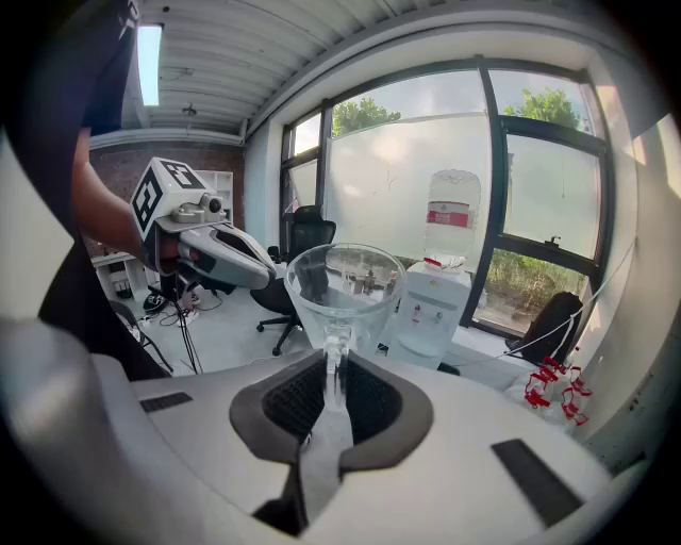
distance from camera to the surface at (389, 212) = 1.42 meters
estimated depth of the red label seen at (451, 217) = 0.60 meters
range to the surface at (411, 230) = 1.32 meters
